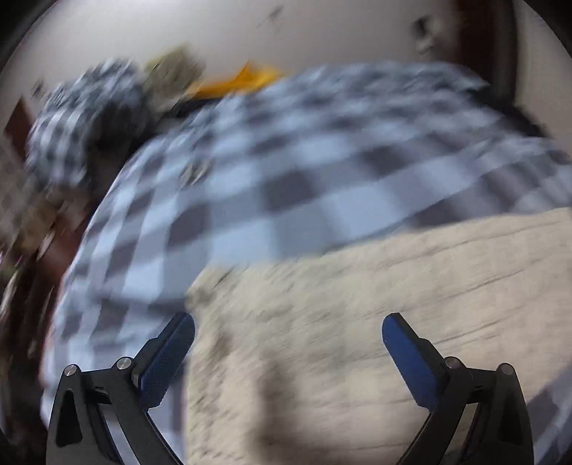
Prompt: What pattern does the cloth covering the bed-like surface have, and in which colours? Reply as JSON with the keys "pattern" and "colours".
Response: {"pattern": "checked", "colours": ["light blue-grey", "dark blue-grey"]}

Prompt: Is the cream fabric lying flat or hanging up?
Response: It is lying spread out on the covered surface.

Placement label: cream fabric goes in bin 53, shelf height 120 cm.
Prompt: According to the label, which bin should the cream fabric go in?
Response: Bin 53

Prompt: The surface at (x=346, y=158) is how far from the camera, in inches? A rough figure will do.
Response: 14 inches.

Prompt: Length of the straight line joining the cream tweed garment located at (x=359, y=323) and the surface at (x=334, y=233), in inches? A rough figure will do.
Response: 4 inches.

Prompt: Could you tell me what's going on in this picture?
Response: Two dark gripper fingers reach in from the bottom of the view towards a cream, textured piece of fabric. The fabric lies on a large surface covered with a blue-grey cloth, with some blurry items and a pale wall behind. The picture is rather blurred, so the background items are hard to make out.

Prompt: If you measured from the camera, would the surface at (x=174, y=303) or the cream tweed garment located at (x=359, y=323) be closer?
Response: The cream tweed garment located at (x=359, y=323).

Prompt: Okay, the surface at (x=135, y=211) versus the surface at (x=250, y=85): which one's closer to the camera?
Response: The surface at (x=135, y=211).

